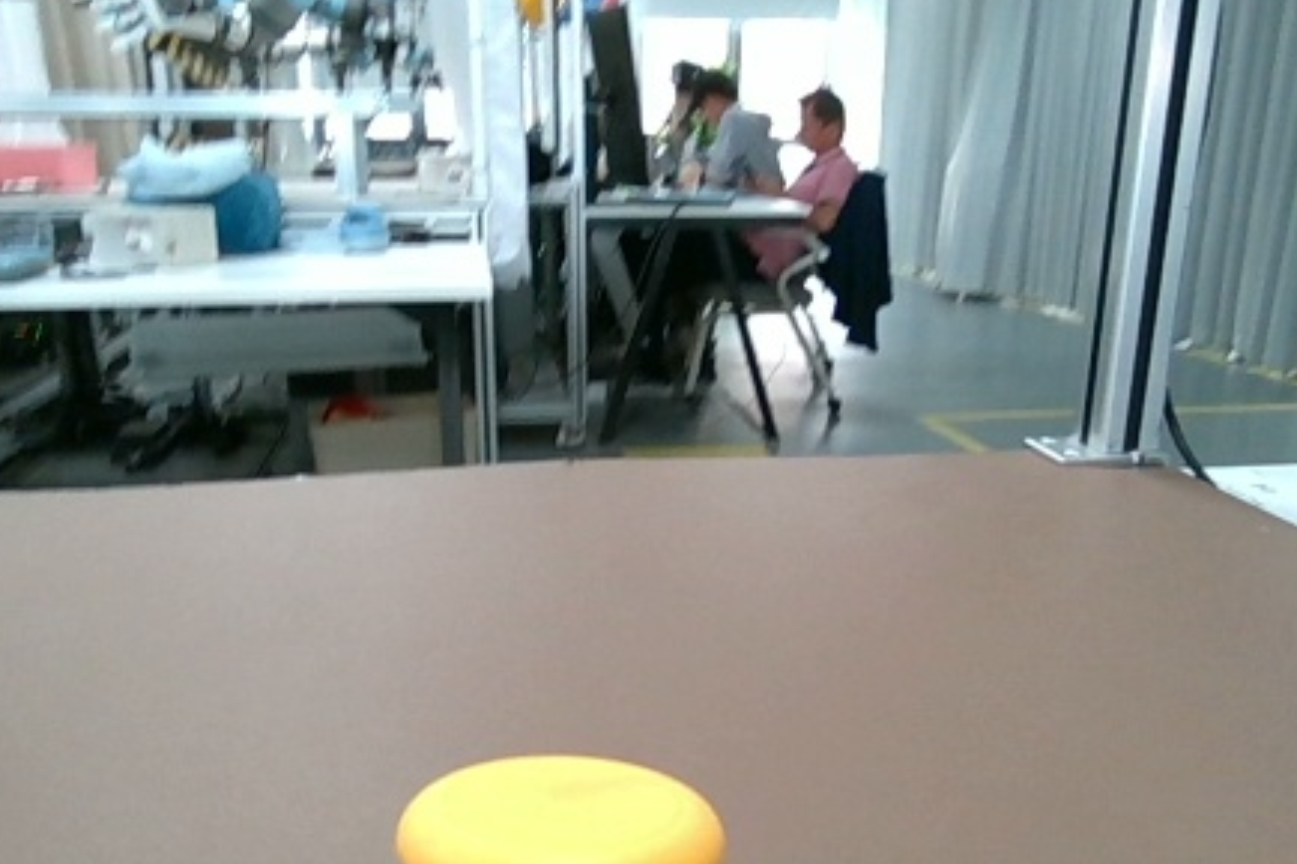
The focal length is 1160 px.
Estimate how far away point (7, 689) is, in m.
0.414
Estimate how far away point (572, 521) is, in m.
0.584
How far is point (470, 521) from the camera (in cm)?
58.4
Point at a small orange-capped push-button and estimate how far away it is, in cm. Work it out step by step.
Pixel: (560, 850)
Edge pixels: (401, 852), (721, 852)
Size in pixels = 721 - 401 = 320 px
Actual size: about 3.6 cm
Depth = focal length * actual size / size in pixels = 1160 * 3.6 / 320 = 13.1 cm
